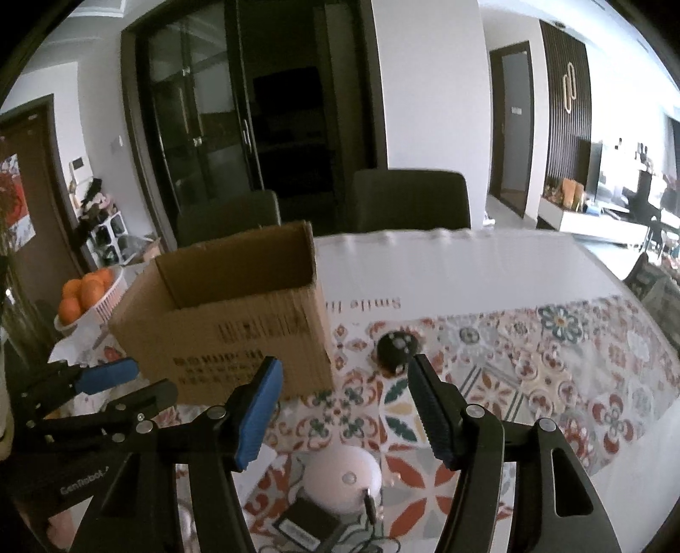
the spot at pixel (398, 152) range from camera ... 120.4cm
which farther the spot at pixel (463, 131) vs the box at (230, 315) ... the spot at pixel (463, 131)
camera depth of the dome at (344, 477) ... 18.4cm
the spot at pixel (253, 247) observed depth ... 30.4cm
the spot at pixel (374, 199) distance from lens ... 74.4cm
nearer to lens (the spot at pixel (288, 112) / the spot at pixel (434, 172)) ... the spot at pixel (434, 172)
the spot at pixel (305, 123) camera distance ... 129.0cm
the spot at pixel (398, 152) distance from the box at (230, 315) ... 130.7cm
